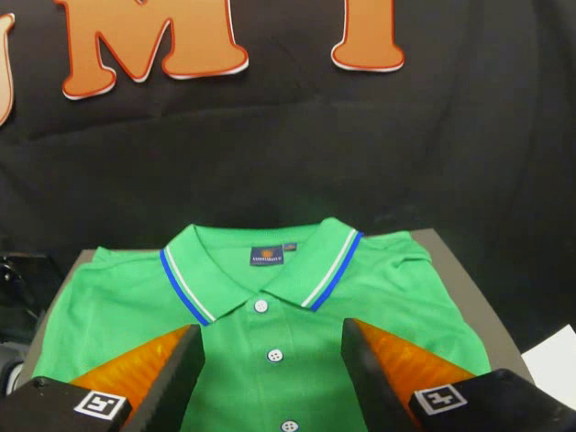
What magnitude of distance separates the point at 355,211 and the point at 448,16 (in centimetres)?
60.1

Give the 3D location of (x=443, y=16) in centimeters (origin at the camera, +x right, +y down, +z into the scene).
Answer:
(35.5, -49.3, 42.8)

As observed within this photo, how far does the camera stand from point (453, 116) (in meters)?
0.585

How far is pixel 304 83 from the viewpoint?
0.510m

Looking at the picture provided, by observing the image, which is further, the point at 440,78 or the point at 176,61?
the point at 440,78

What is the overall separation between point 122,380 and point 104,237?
694 mm

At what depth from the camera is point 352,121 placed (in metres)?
0.572

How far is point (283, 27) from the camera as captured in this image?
17.00 inches

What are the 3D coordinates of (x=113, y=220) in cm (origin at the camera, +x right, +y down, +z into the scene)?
(-41.9, 1.7, 62.4)

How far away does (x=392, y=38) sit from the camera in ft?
1.513

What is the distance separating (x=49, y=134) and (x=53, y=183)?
143 mm

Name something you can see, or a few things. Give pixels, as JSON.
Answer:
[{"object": "grey table", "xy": [473, 292]}]

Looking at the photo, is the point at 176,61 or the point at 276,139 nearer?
the point at 176,61

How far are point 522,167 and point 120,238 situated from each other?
1.213m

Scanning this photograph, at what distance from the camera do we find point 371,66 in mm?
499

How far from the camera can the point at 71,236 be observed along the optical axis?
2.061ft

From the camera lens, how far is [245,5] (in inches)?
15.35

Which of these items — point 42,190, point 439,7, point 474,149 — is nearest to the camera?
point 439,7
